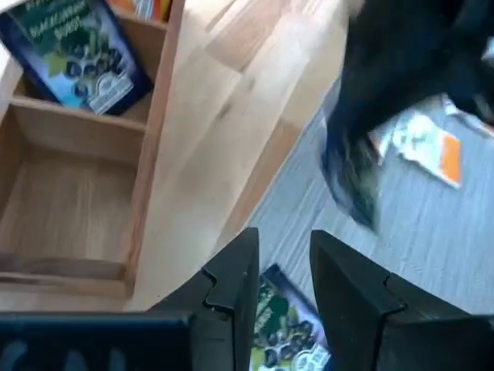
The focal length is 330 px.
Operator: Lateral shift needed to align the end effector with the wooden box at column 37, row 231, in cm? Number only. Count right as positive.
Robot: -13.2
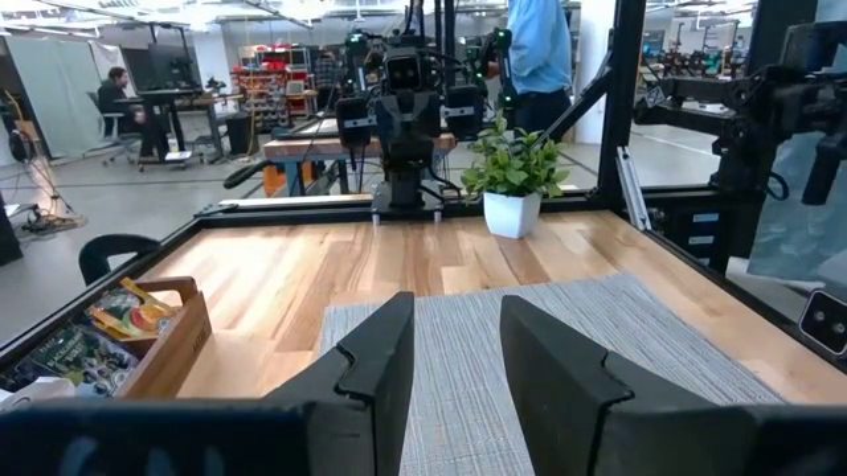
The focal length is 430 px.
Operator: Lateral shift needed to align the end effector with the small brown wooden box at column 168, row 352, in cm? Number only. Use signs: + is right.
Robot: -22.2
